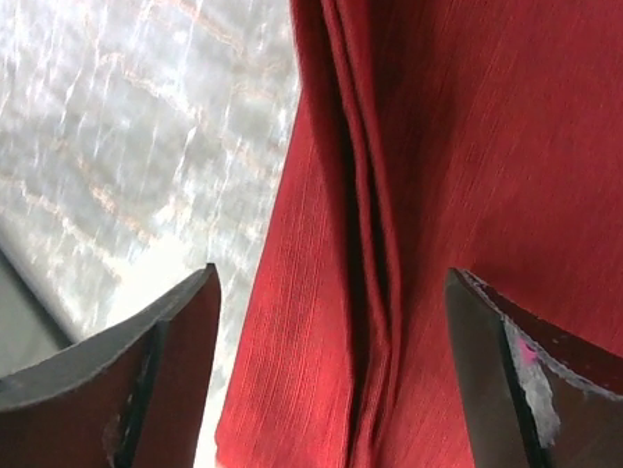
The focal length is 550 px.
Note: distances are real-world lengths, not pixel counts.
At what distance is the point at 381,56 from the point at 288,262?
72 millimetres

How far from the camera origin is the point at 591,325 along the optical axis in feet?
0.466

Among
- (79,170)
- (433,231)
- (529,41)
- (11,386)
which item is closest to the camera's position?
(11,386)

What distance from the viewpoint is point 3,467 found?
2.23 inches

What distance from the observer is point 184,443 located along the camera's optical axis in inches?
4.66

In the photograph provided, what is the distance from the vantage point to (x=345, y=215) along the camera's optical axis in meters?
0.164

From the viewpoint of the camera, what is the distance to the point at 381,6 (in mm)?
155

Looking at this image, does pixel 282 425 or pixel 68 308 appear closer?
pixel 282 425

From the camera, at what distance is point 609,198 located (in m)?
0.135

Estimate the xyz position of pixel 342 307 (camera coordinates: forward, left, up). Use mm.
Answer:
(171, -10, -23)

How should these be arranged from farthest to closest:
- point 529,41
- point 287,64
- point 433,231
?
1. point 287,64
2. point 433,231
3. point 529,41

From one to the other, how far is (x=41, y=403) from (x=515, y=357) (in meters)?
0.072

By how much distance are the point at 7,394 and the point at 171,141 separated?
0.159 m

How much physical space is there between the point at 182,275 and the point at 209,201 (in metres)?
0.035

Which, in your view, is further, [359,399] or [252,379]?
[252,379]

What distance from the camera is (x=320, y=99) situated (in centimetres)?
15.8

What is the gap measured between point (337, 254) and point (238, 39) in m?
0.088

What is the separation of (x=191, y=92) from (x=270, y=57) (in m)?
0.040

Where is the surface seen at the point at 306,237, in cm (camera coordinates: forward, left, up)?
(17.7, 0.1, -0.1)

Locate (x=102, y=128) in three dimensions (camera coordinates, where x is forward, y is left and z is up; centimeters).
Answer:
(24.2, 9.2, 4.6)

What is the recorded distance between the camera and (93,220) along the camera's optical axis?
0.833 ft

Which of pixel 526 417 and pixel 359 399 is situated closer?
pixel 526 417

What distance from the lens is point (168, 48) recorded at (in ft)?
0.702
